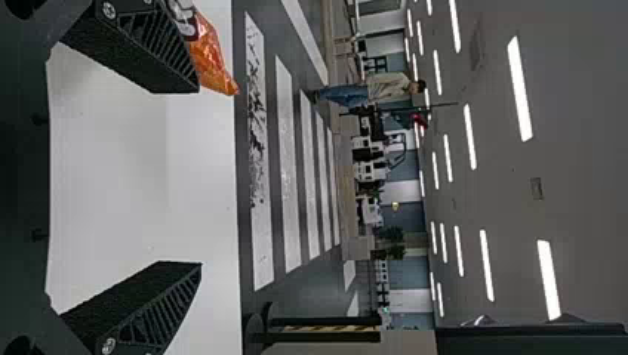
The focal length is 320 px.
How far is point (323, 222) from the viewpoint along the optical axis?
16.215 ft

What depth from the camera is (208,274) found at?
47.5 cm

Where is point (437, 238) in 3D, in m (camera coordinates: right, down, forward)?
(4.179, 2.219, 11.316)

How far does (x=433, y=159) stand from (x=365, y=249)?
17.809 ft

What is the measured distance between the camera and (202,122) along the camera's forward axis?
1.642 feet

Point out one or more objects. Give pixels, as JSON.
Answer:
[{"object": "orange bag", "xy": [215, 67]}]

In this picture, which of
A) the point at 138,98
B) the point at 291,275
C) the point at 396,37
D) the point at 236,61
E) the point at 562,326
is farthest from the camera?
the point at 396,37

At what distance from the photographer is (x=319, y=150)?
5.184m

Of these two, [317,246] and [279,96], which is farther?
[317,246]

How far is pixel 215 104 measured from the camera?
0.547 meters

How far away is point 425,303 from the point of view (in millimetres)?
13064

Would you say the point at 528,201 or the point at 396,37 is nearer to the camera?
the point at 528,201

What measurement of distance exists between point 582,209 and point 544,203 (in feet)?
2.267

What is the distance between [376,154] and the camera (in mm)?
9833

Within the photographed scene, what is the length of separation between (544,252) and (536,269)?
1.304 ft

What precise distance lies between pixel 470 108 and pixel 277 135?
4395 mm

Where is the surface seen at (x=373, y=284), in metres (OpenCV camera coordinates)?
(2.250, 4.465, 13.168)

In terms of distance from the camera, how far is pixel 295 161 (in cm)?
374.5
